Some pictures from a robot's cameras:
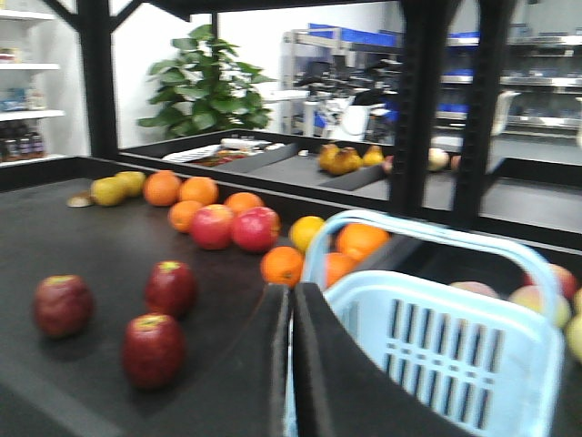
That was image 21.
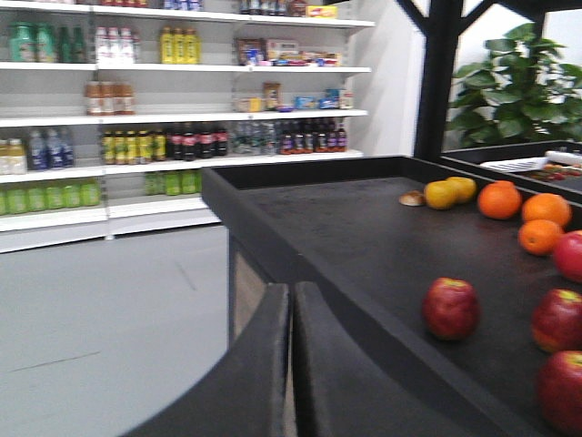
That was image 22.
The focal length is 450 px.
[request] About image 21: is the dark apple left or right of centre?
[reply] left
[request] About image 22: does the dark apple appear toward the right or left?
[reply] right
